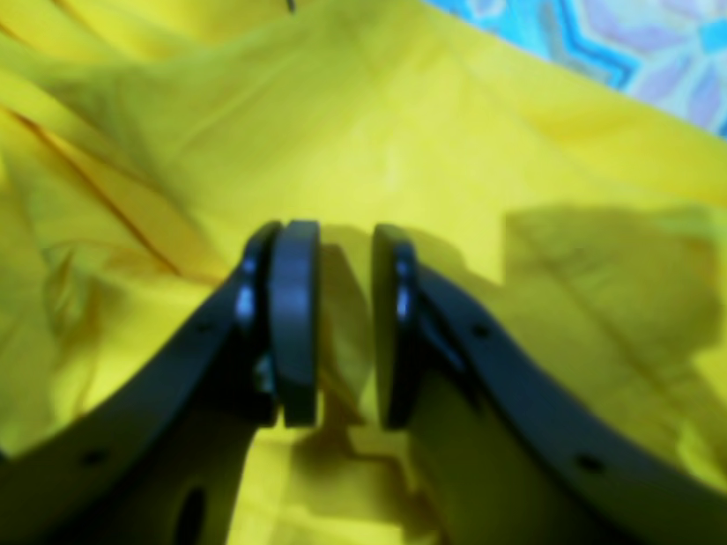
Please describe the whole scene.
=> A dark two-fingered gripper reaches in from the bottom of the view over a wrinkled yellow cloth that fills most of the picture. A blue patterned material shows in the top right corner, and shadows fall across the cloth. The image is rather blurry.
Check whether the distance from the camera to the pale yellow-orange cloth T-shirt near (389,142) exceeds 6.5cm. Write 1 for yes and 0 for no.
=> 1
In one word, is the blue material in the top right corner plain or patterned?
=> Patterned
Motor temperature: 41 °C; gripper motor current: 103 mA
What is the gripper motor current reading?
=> The gripper motor current is 103 mA.
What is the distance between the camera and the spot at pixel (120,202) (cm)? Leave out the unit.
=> 15.2
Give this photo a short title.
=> Gripper above yellow cloth
